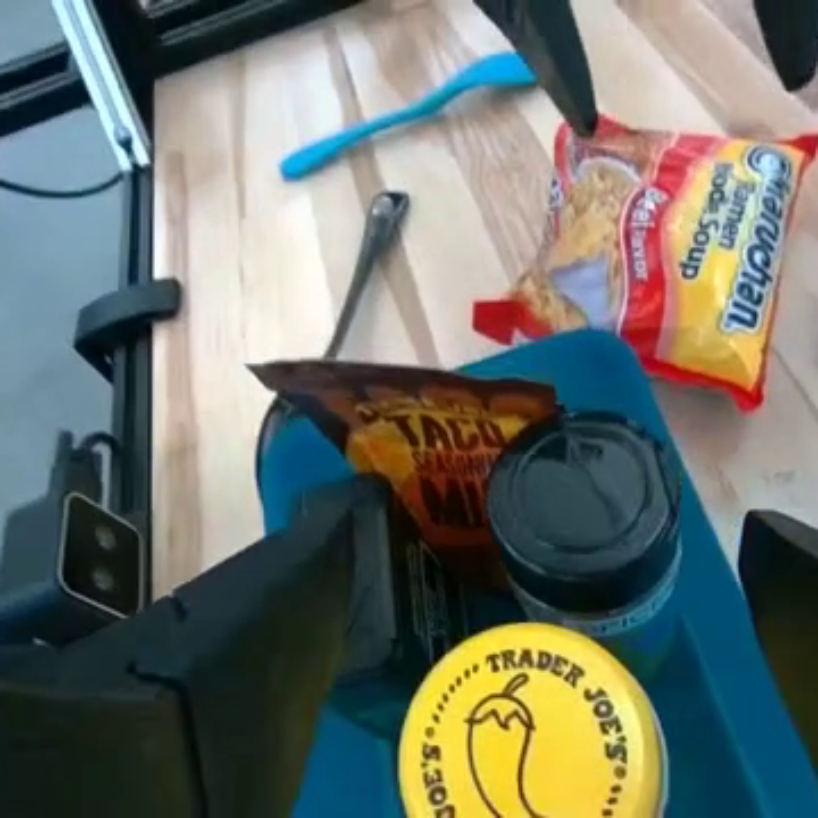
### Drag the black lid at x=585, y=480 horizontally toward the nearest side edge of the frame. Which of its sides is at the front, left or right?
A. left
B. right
B.

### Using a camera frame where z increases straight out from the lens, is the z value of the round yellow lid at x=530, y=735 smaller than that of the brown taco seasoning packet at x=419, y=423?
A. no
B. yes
B.

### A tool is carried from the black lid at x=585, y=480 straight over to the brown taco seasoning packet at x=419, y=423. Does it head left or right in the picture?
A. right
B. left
B.

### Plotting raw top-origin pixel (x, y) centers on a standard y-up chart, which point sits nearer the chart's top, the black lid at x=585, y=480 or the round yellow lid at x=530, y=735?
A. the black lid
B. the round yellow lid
B.

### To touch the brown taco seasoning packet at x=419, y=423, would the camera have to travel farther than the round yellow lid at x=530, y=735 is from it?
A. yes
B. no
A.

